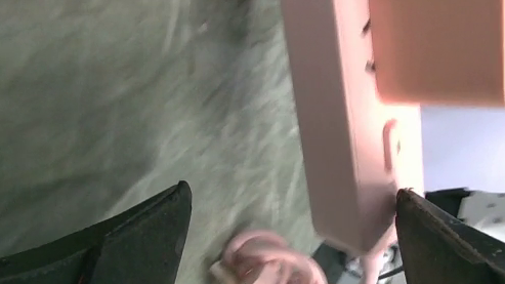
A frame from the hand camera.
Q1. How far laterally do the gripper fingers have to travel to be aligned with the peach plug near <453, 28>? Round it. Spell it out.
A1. Four centimetres right.

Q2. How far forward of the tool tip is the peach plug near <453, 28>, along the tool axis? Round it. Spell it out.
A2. One centimetre.

